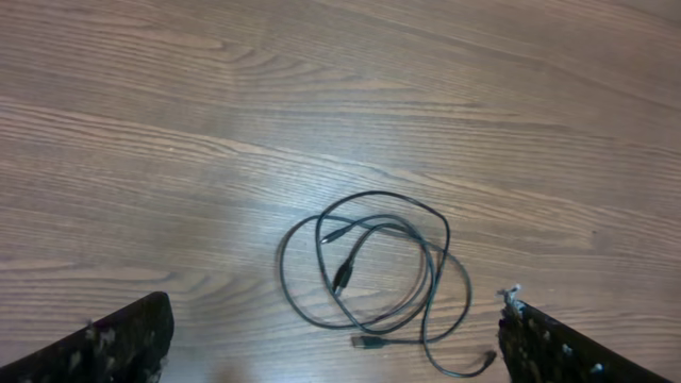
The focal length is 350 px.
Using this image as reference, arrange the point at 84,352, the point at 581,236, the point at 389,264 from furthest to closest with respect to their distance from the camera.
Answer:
the point at 581,236, the point at 389,264, the point at 84,352

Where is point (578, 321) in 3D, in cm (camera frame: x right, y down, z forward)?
(36.2, 19.8, 52.3)

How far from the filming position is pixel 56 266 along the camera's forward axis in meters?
0.365

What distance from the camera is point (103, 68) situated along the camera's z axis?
0.397m

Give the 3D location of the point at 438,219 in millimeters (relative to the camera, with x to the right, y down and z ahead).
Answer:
(136, 38, 483)

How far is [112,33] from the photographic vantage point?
0.404 m

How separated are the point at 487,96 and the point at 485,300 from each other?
11.96 inches

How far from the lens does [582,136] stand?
56.6 cm

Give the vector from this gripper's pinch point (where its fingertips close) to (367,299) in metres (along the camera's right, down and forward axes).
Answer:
(0.034, 0.105, 0.351)

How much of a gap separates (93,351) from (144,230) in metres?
0.369

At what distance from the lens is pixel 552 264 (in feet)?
1.715

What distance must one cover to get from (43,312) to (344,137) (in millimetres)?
387

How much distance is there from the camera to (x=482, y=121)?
0.519 metres

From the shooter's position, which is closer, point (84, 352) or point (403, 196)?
point (84, 352)

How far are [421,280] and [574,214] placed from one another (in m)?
0.284

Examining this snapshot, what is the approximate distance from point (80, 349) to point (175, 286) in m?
0.367

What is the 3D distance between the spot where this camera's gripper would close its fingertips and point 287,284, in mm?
343

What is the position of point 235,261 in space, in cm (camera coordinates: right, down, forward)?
(-12.6, 8.2, 41.0)

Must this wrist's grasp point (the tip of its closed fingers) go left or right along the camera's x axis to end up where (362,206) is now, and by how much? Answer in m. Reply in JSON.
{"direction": "right", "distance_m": 0.028}

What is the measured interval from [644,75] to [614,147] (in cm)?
16.4

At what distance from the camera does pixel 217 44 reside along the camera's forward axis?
433 mm

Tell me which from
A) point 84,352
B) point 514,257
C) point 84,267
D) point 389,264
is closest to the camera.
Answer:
point 84,352

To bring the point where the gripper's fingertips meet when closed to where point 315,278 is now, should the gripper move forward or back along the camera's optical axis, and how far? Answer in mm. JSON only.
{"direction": "forward", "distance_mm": 336}

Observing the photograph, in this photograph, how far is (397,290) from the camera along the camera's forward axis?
0.457 metres

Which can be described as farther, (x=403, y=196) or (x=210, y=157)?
(x=403, y=196)

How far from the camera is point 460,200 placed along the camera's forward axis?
495 millimetres

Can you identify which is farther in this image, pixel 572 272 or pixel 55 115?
pixel 572 272
